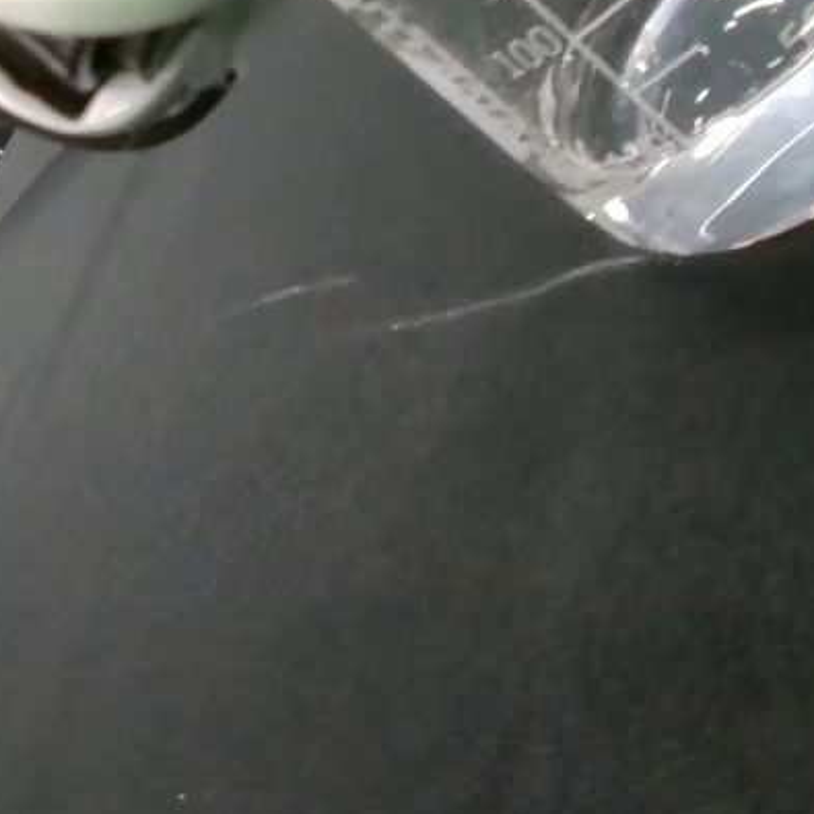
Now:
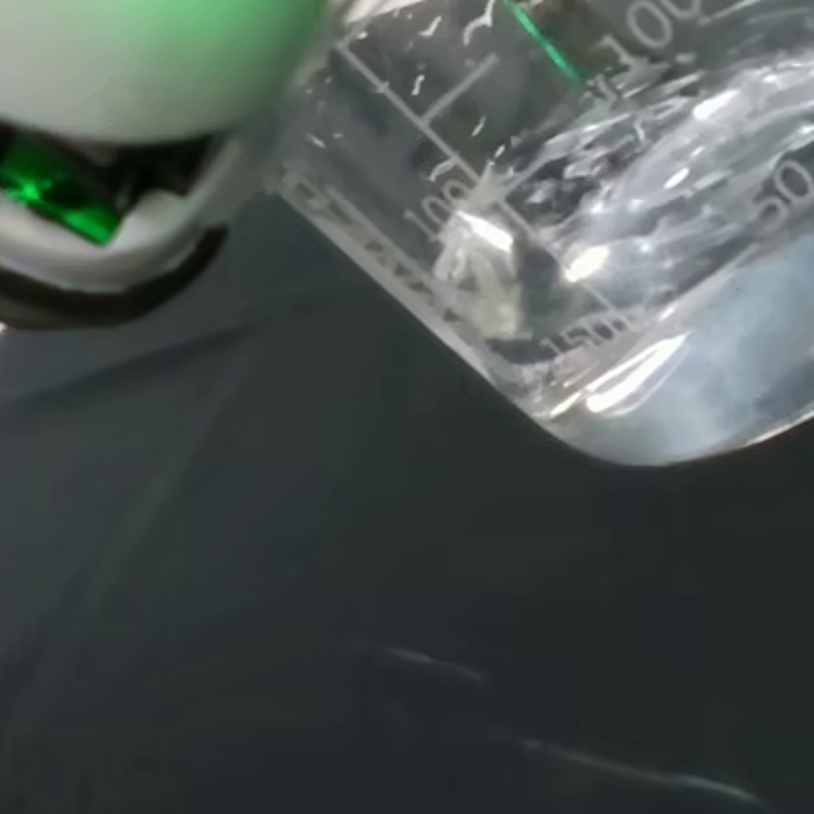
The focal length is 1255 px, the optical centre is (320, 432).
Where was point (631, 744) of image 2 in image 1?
[497, 271]
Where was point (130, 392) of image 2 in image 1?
[71, 178]
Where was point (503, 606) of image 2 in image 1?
[371, 191]
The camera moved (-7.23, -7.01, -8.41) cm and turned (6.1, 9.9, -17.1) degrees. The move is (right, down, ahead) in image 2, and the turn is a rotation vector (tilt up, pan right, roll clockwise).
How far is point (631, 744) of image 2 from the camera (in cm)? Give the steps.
Same point in image 1: (497, 271)
Lens distortion: small
With the camera's turn undone = (497, 271) rotated by (-6.1, -9.9, 17.1) degrees = (301, 431)
Shift in x = 301 - 631 = -330 px
Pixels from centre = 301 - 320 = -19 px
Depth = (focal length * move right - pixels from centre * move ahead) / shift = (1255 * (-7.23) - (-19) * (-8.41)) / (-330) = (-9073.65 - 159.79) / (-330) = -9233.44 / (-330) = 28.0 cm
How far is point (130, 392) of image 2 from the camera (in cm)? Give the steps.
Same point in image 1: (71, 178)
Lens distortion: small
With the camera's turn undone = (71, 178) rotated by (-6.1, -9.9, 17.1) degrees = (-84, 209)
Shift in x = -84 - 130 = -214 px
Pixels from centre = -84 - 320 = -404 px
Depth = (focal length * move right - pixels from centre * move ahead) / shift = (1255 * (-7.23) - (-404) * (-8.41)) / (-214) = (-9073.65 - 3397.64) / (-214) = -12471.29 / (-214) = 58.3 cm
